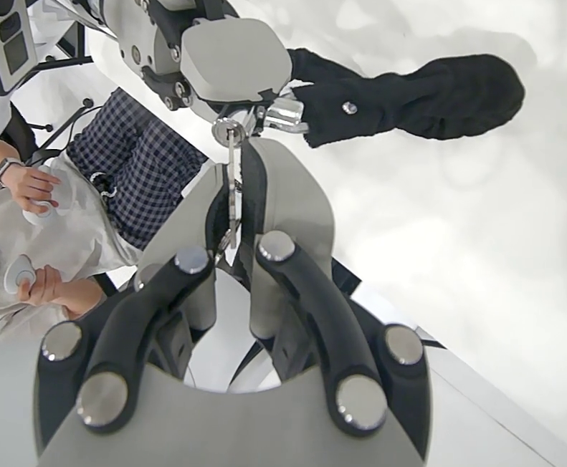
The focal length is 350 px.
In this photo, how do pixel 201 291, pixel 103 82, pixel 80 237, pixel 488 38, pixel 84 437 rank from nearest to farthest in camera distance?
pixel 84 437 → pixel 201 291 → pixel 488 38 → pixel 80 237 → pixel 103 82

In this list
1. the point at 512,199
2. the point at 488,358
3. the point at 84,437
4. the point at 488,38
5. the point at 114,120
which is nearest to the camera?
the point at 84,437

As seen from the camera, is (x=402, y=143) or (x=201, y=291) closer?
(x=201, y=291)

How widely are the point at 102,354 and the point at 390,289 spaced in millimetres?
427

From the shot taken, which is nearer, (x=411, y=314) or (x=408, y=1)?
(x=408, y=1)

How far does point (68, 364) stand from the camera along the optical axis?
0.216 feet

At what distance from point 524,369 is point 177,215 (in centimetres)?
44.5

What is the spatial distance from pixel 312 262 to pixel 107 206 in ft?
2.98

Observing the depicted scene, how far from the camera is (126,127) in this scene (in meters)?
0.76

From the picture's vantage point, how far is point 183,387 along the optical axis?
65mm

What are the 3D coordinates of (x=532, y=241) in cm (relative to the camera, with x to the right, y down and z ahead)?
(22.9, 0.8, 33.5)

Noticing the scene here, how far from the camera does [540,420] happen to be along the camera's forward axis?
0.42 m

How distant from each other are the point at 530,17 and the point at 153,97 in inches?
20.10

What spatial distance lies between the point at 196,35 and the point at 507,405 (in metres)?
1.50

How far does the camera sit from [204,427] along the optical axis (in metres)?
0.06

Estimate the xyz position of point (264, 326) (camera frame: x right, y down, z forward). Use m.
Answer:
(-0.006, 0.024, 0.095)

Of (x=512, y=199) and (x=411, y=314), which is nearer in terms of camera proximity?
(x=512, y=199)

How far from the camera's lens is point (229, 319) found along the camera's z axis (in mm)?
557

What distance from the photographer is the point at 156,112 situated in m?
0.55

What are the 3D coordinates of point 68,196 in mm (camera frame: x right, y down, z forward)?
(-540, -85, 803)

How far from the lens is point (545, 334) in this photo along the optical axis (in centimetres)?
37.4

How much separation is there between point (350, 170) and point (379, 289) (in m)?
0.16

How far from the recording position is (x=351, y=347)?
0.233 ft
